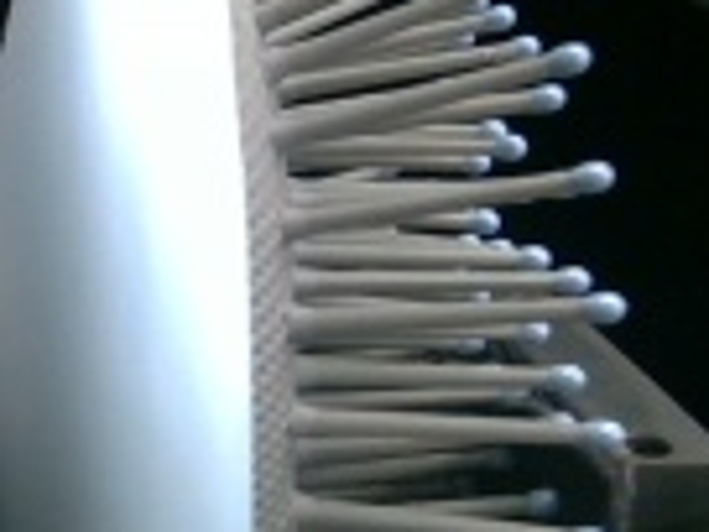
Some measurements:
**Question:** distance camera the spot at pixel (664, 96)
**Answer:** Approximately 1.207 metres.

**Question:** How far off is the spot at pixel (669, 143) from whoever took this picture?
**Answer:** Approximately 1.209 metres.

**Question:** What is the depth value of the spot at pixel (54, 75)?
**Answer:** Approximately 0.076 metres.

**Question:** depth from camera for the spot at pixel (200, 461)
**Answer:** Approximately 0.071 metres.

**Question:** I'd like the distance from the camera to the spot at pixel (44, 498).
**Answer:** Approximately 0.072 metres.

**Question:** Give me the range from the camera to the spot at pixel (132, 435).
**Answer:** Approximately 0.070 metres.

